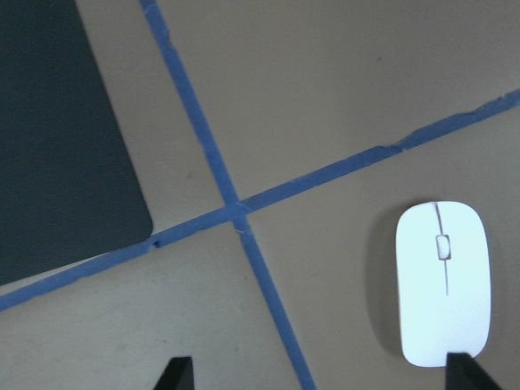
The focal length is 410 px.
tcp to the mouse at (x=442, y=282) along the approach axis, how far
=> ~9.8 centimeters
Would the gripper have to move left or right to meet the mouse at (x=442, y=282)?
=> Right
